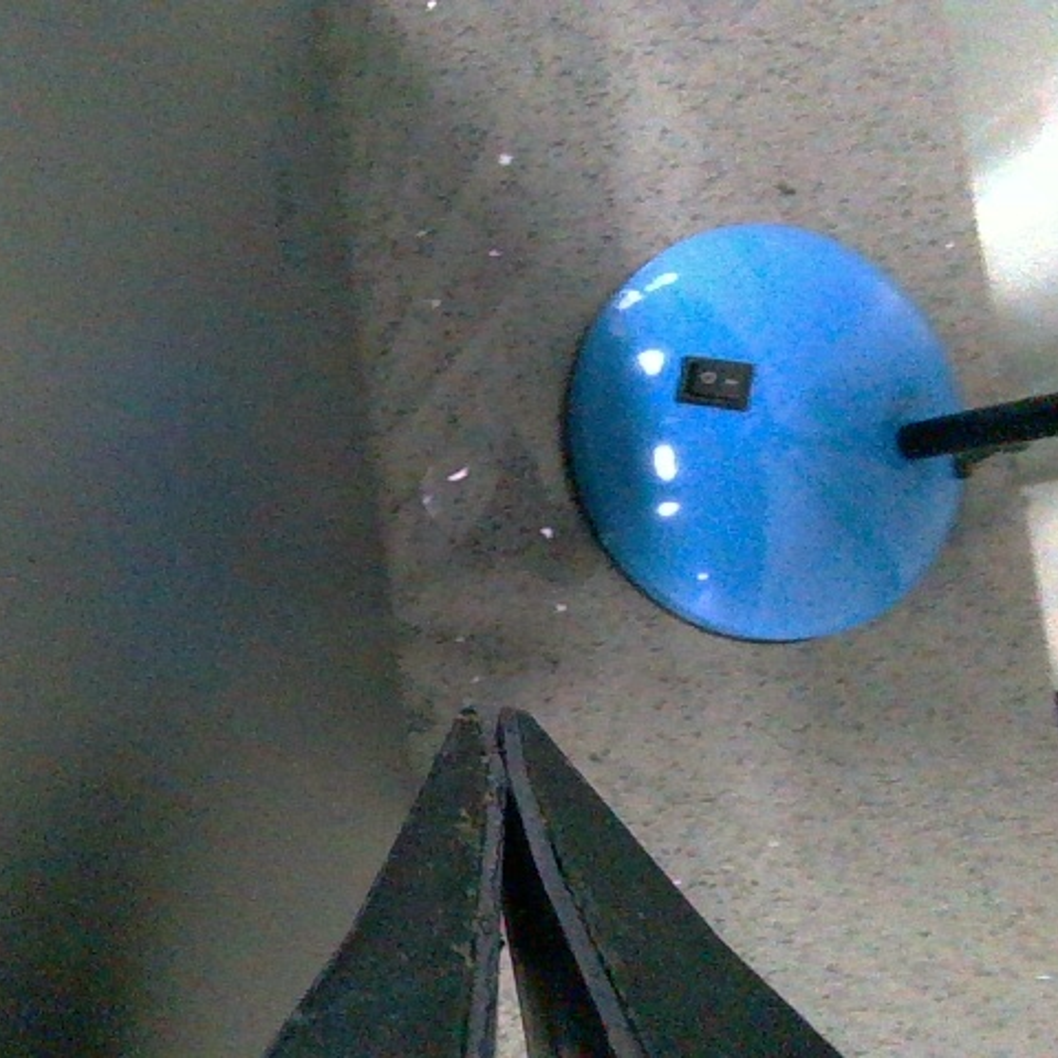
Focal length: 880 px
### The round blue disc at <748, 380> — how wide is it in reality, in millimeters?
106mm

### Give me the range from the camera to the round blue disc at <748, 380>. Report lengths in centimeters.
26.5cm

